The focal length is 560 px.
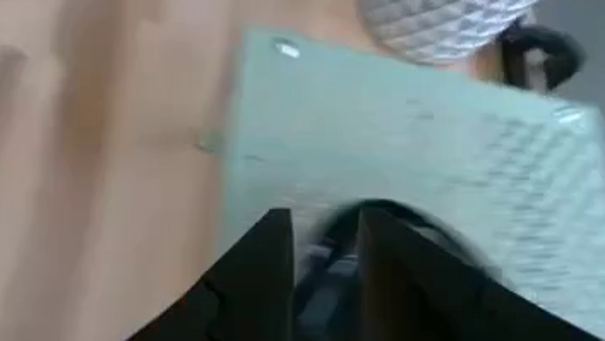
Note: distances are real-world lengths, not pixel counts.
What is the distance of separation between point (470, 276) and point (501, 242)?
213 mm

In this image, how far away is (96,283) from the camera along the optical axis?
0.332m

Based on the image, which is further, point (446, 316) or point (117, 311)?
point (117, 311)

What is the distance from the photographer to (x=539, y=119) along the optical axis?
0.313 metres

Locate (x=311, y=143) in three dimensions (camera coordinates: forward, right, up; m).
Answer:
(0.258, 0.004, 0.013)

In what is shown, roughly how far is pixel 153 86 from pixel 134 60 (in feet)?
0.078

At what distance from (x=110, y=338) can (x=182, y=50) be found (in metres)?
0.204

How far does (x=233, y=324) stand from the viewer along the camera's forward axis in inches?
2.50

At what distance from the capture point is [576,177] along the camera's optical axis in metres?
0.307

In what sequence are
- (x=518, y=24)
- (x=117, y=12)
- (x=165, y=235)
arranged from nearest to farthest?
1. (x=165, y=235)
2. (x=117, y=12)
3. (x=518, y=24)

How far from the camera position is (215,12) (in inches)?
16.71

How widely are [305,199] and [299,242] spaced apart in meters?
0.020

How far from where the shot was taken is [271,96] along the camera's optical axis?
25.9 centimetres

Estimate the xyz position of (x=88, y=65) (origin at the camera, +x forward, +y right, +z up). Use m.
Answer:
(0.375, -0.149, 0.073)

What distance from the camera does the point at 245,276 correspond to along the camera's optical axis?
7.6 cm

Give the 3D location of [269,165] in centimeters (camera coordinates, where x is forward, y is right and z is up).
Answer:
(24.7, -1.5, 0.3)

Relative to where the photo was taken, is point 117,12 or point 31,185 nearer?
point 31,185

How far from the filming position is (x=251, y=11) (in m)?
0.437

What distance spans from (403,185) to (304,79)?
70 mm

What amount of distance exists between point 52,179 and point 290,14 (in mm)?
226

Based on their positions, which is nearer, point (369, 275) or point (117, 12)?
point (369, 275)

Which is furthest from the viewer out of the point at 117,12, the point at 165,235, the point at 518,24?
the point at 518,24

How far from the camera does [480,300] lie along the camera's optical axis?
70 mm
